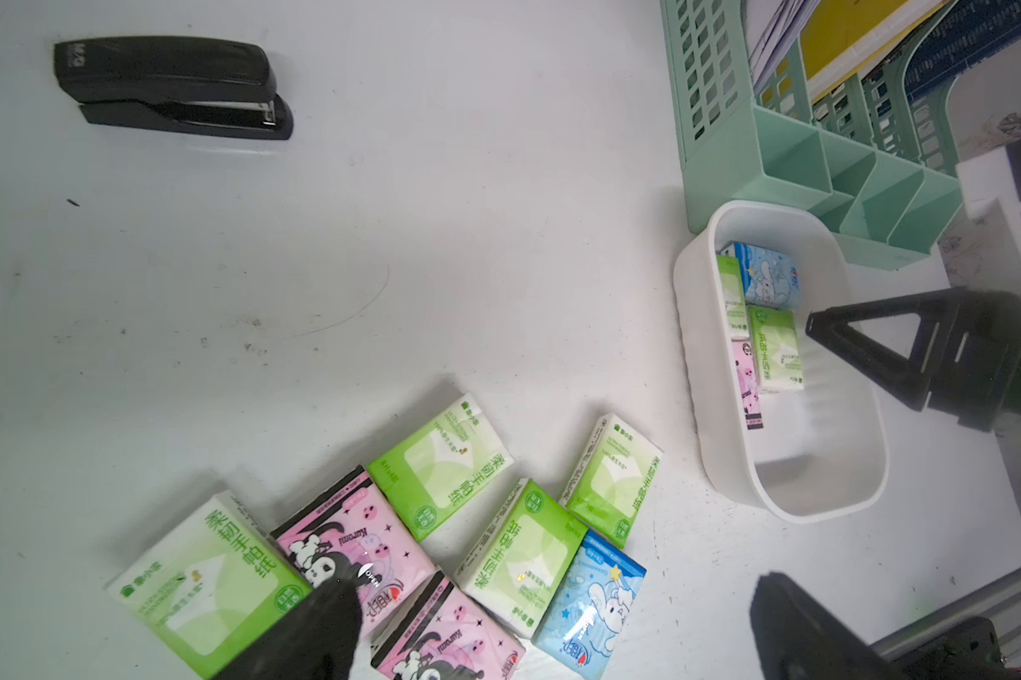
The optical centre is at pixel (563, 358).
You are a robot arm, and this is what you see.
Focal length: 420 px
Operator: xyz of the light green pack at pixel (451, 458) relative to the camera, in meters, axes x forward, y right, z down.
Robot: (0.259, -0.066, 0.058)
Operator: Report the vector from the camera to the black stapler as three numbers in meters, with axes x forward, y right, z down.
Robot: (0.237, -0.216, -0.146)
